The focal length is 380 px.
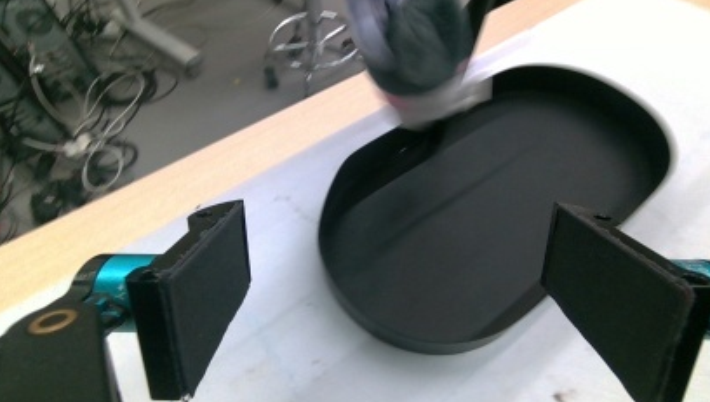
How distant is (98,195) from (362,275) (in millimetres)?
1087

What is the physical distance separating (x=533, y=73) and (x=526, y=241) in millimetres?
165

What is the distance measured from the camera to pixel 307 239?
26.9 centimetres

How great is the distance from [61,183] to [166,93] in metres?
0.445

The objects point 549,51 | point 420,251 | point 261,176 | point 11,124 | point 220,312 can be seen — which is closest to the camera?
point 220,312

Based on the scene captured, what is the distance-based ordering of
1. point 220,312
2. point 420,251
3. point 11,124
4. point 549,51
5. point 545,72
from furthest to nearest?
1. point 11,124
2. point 549,51
3. point 545,72
4. point 420,251
5. point 220,312

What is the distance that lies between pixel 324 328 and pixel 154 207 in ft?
0.581

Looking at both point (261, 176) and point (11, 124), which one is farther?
point (11, 124)

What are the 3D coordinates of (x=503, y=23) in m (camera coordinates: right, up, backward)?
(0.179, 0.214, -0.452)

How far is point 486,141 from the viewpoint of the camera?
32.1 cm

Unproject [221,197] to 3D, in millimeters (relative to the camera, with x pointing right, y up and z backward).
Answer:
(-102, 3, -291)

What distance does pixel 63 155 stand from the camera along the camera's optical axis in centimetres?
114.3

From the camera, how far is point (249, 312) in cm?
23.9

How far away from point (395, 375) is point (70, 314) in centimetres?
18.8

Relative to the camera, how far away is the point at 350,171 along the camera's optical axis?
27.6cm

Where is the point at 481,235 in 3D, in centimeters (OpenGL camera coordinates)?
(9.0, -2.5, -27.0)

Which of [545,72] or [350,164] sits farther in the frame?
[545,72]

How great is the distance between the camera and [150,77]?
136.1cm

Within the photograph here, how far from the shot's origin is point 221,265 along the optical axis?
0.285 ft

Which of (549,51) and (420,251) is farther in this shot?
(549,51)

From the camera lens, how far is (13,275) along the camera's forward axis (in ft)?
0.898

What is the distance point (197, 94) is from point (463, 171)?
49.23 inches

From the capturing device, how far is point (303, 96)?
1.315 metres
